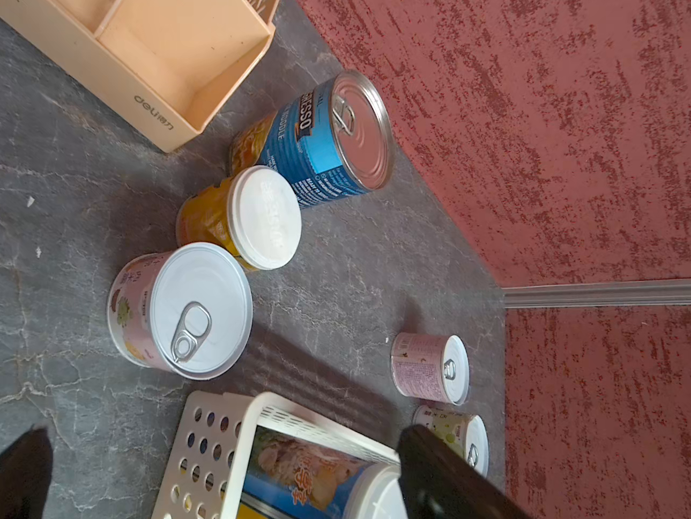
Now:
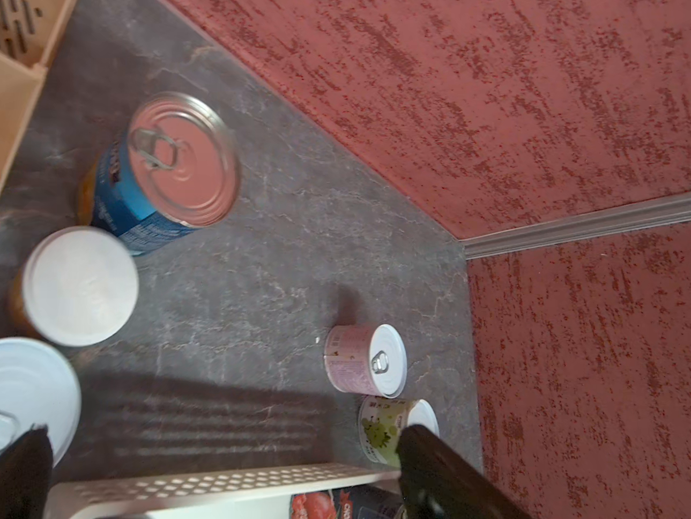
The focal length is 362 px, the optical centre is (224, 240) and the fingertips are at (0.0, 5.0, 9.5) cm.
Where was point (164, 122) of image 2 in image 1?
[347, 95]
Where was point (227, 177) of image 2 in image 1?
[384, 155]
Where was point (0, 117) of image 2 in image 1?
[215, 64]
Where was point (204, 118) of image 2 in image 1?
[373, 101]
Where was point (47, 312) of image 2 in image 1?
[246, 229]
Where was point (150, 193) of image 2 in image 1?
[340, 148]
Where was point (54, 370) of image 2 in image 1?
[237, 284]
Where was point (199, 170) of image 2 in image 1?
[367, 143]
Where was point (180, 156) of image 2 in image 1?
[355, 126]
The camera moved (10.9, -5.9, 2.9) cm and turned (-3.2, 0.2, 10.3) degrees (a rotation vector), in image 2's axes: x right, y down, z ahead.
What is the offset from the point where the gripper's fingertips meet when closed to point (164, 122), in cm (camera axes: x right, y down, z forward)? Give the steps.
Match in image 1: (347, 95)
Lens distortion: small
With the camera's turn undone = (347, 95) rotated by (3.2, -0.2, -10.3) degrees = (318, 51)
Parallax in x = 318 − 164 = 154 px
Pixels from centre = 318 − 224 = 94 px
Depth = (focal length × move right − pixels from centre × move ahead) ÷ parallax = (362 × 10.9 − 94 × 2.9) ÷ 154 = (3945.8 − 272.6) ÷ 154 = 3673.2 ÷ 154 = 23.9 cm
Right of the camera ≈ -4.0 cm
Down from the camera ≈ -7.3 cm
Offset = (right, down, depth) − fingertips = (-4.0, -7.3, 23.9) − (0.0, 5.0, 9.5) = (-4.0, -12.3, 14.4) cm
Between the fingers? no
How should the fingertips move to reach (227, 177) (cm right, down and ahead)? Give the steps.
Match in image 1: (384, 155)
Lens distortion: small
With the camera's turn undone = (384, 155) rotated by (3.2, -0.2, -10.3) degrees = (365, 106)
Parallax in x = 365 − 227 = 138 px
Pixels from centre = 365 − 224 = 141 px
Depth = (focal length × move right − pixels from centre × move ahead) ÷ parallax = (362 × 10.9 − 141 × 2.9) ÷ 138 = (3945.8 − 408.9) ÷ 138 = 3536.9 ÷ 138 = 25.6 cm
Right of the camera ≈ 0.2 cm
Down from the camera ≈ -4.2 cm
Offset = (right, down, depth) − fingertips = (0.2, -4.2, 25.6) − (0.0, 5.0, 9.5) = (0.2, -9.2, 16.1) cm
Between the fingers? no
